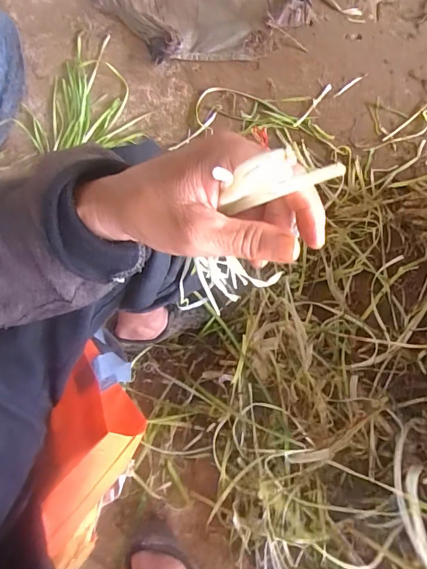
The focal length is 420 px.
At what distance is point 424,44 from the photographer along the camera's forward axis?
0.886 meters

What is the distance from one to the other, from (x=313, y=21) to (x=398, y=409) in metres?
0.836

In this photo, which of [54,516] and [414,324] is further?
[414,324]

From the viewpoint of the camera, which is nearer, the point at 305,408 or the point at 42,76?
the point at 305,408

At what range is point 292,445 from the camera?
631mm

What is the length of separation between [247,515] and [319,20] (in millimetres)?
1004

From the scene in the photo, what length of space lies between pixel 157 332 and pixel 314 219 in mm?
487

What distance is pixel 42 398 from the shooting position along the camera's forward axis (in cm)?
48.1

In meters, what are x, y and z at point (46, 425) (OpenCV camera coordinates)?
(-0.189, 0.157, 0.509)

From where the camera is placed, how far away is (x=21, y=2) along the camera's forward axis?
3.197 feet

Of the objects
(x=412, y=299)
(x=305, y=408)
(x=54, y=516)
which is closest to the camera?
(x=54, y=516)

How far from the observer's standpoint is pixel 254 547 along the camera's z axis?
0.677 m

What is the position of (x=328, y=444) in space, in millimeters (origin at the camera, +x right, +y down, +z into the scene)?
(164, 222, 627)

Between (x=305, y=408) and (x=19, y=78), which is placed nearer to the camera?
(x=305, y=408)

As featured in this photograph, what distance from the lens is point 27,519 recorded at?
45.4cm

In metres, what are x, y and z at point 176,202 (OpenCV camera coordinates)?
(-0.019, -0.043, 0.212)

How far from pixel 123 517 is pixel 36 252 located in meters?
0.576

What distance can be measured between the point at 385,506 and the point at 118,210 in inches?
25.19

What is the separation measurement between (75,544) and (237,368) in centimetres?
29.8

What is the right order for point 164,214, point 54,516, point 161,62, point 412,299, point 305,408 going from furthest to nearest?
point 161,62 > point 412,299 > point 305,408 > point 54,516 > point 164,214

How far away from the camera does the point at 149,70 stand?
89.2 cm

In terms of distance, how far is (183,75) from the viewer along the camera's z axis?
0.896 metres

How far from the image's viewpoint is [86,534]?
1.902ft
